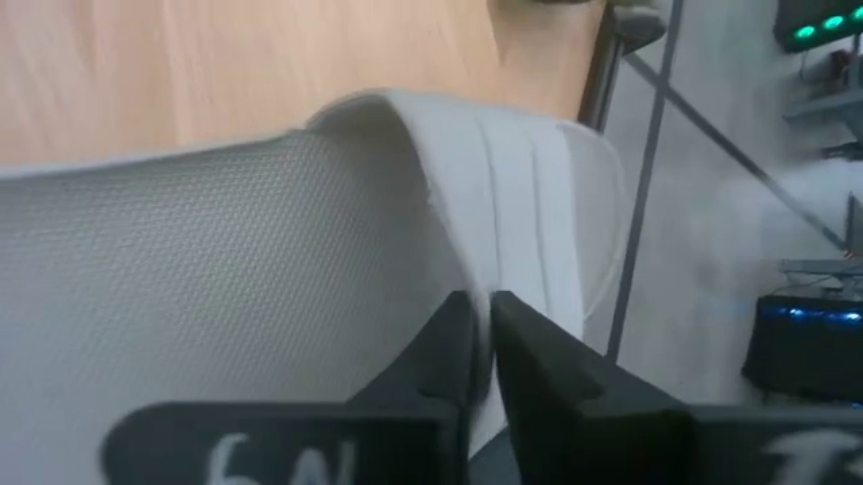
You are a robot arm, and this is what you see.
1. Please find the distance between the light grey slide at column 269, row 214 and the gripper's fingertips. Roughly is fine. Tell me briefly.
About 6 centimeters straight-line.
